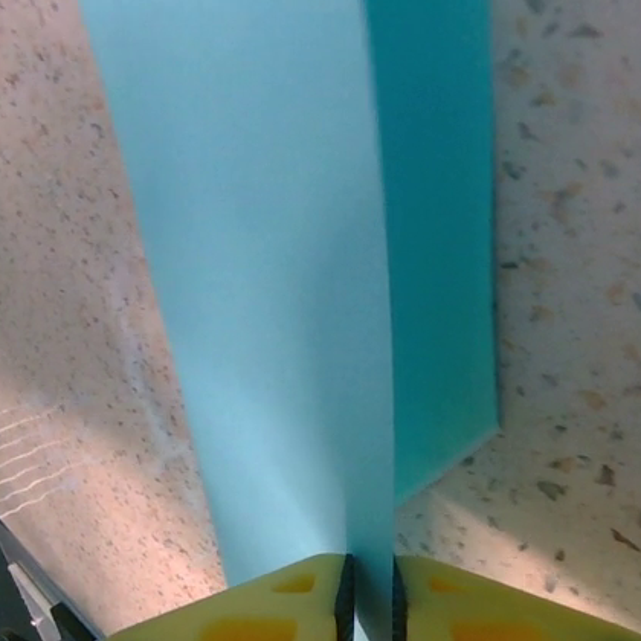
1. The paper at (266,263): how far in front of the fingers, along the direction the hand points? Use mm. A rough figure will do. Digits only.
40
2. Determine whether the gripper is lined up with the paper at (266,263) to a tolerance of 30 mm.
nope
